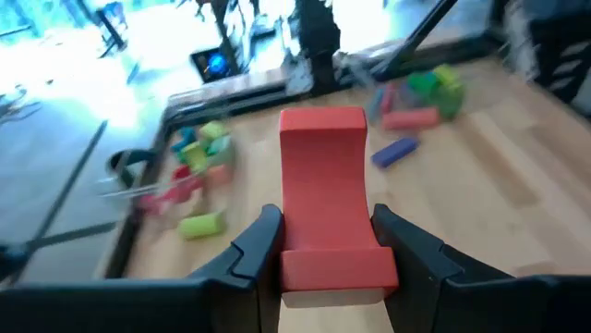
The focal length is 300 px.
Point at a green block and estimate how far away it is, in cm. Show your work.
Location: (201, 226)
Endpoints: (178, 230), (223, 221)
Size in pixels = √((223 − 178)² + (230 − 221)²) = 46 px
Actual size ≈ 6.5 cm
Distance = focal length × actual size ÷ size in pixels = 300 × 6.5 ÷ 46 = 42.4 cm
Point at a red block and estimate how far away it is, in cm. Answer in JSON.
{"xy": [335, 259], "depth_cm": 7.8}
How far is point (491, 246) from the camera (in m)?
0.35
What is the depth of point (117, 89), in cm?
299.9
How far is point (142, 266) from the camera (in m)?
0.43
